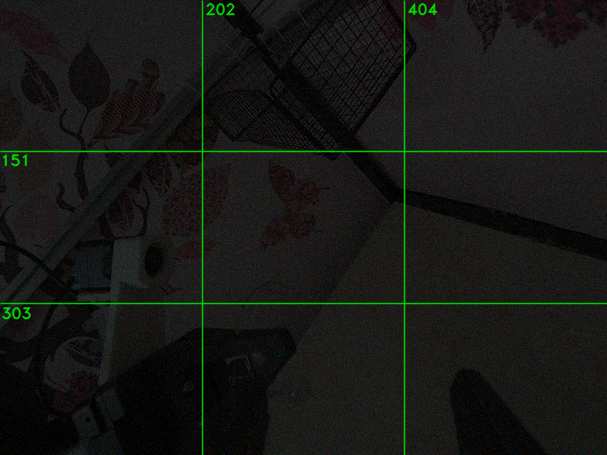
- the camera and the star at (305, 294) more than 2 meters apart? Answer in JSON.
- {"estimate": false}
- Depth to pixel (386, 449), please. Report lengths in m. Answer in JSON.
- {"estimate_m": 0.480}
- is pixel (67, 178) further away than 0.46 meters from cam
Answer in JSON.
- {"estimate": true}
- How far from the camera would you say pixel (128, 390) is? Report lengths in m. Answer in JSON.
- {"estimate_m": 0.218}
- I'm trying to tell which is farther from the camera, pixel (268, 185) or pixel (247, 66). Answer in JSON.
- {"estimate": "pixel (268, 185)"}
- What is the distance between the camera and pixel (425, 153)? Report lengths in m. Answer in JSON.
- {"estimate_m": 0.586}
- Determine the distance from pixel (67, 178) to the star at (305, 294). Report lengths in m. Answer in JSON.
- {"estimate_m": 0.472}
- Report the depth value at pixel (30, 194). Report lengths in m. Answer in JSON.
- {"estimate_m": 0.583}
